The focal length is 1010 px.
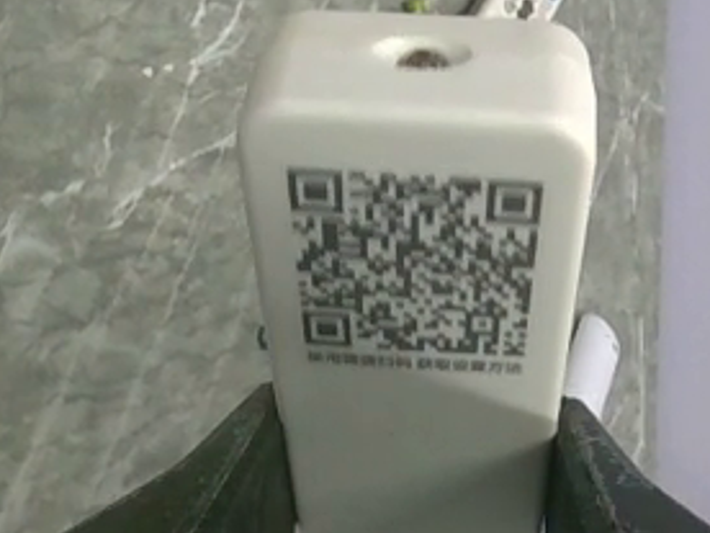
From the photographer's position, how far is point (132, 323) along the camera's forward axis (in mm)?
376

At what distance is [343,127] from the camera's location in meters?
0.098

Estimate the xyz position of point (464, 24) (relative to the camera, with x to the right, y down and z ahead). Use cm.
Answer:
(1.2, -2.6, 10.7)

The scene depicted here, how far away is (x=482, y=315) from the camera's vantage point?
0.364 ft

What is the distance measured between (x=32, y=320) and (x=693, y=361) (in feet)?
1.998

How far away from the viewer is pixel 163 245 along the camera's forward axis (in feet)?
1.278

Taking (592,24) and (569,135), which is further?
(592,24)

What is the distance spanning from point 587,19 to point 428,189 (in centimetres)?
63.8

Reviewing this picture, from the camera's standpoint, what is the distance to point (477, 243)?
0.342 ft

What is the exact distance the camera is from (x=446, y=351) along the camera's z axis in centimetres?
11.5

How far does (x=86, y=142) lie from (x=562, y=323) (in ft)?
0.925

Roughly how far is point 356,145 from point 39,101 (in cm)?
27.5

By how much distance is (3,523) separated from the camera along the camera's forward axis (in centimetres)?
33.3

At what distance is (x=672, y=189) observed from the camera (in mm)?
841

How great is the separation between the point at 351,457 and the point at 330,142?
0.164ft

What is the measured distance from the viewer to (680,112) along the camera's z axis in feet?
2.774

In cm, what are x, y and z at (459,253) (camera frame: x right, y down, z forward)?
(1.1, -0.1, 10.5)

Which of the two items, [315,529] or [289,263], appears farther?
[315,529]

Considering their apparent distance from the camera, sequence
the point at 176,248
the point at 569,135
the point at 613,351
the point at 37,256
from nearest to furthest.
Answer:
the point at 569,135 < the point at 37,256 < the point at 176,248 < the point at 613,351

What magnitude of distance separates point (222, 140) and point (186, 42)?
0.040 m

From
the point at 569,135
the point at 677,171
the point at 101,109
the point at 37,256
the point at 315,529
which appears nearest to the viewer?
the point at 569,135

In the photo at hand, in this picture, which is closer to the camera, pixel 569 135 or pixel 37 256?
pixel 569 135

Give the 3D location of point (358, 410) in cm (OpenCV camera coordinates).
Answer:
(0.1, 1.8, 12.5)
